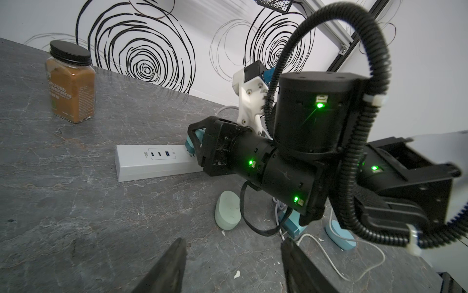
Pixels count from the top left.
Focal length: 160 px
Prompt: Seen from the reverse side of a transparent slide of this photo, which side of the strip is the headset on: right or left?
Response: Left.

Prompt: If the image were flipped left-to-right, on which side of the strip would the headset be, right or left?
Response: Left.

Prompt: Discarding the one that sits higher in the picture, which of the headset or the strip is kept?
Response: The headset.

